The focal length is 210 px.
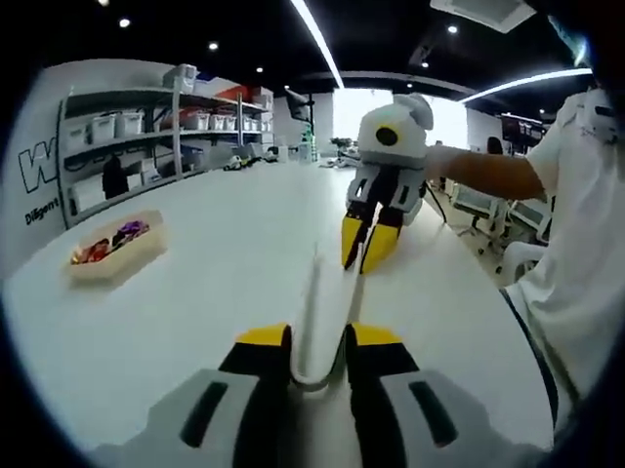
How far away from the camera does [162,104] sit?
1.813 metres

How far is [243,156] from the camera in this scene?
2.839 m

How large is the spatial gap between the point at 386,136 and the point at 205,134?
322.7 cm

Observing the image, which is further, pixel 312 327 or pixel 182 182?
pixel 182 182

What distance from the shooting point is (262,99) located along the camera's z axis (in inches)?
154.52

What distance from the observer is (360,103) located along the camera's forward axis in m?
4.690

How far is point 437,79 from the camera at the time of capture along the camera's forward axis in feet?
10.818

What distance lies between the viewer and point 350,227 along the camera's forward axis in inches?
7.63

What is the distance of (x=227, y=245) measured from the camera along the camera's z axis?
0.234 meters

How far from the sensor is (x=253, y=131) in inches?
137.90

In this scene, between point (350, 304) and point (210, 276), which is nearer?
point (350, 304)

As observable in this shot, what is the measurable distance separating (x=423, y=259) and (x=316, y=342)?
144 mm

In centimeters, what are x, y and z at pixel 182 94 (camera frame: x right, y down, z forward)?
(-165.5, -171.7, 167.4)

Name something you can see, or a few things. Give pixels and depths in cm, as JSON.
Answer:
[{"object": "white worktop", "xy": [205, 292], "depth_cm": 15.2}]

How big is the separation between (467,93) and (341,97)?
3.529 metres

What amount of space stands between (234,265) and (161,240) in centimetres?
12.5

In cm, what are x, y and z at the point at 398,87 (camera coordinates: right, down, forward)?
(218.2, -391.6, 415.0)

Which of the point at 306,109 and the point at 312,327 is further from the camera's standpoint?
the point at 306,109
